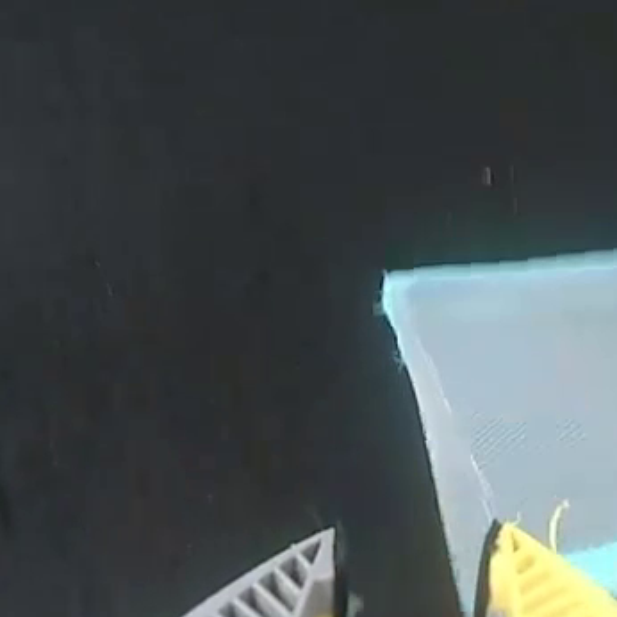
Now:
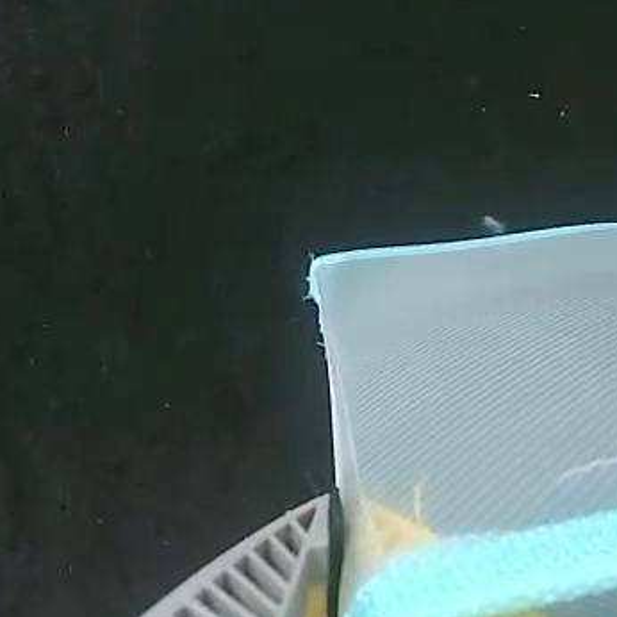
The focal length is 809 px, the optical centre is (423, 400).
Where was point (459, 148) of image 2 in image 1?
[430, 211]
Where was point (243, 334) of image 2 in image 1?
[269, 394]
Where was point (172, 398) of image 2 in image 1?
[215, 459]
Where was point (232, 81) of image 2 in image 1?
[235, 189]
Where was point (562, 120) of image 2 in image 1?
[514, 173]
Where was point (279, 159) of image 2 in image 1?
[280, 245]
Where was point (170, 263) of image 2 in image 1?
[200, 344]
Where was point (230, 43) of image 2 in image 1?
[229, 160]
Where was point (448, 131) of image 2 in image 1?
[418, 198]
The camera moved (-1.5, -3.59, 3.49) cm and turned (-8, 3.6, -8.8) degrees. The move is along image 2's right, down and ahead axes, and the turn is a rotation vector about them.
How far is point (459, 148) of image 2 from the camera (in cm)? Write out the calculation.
Match in image 1: (430, 211)
Lens distortion: small
Corrected for the turn = (430, 211) rotated by (8, -3.6, 8.8) degrees = (418, 87)
Disparity in y = 87 - 148 = -61 px
Pixels from centre = 87 - 400 = -313 px
Depth = (focal length * move down - pixels from centre * move ahead) / disparity = (809 * (-3.59) - (-313) * 3.49) / (-61) = (-2904.31 - (-1092.37)) / (-61) = -1811.94 / (-61) = 29.7 cm
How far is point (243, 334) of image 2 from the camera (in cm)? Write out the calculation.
Match in image 1: (269, 394)
Lens distortion: small
Corrected for the turn = (269, 394) rotated by (8, -3.6, 8.8) degrees = (225, 251)
Disparity in y = 251 - 334 = -83 px
Pixels from centre = 251 - 400 = -149 px
Depth = (focal length * move down - pixels from centre * move ahead) / disparity = (809 * (-3.59) - (-149) * 3.49) / (-83) = (-2904.31 - (-520.01)) / (-83) = -2384.3 / (-83) = 28.7 cm
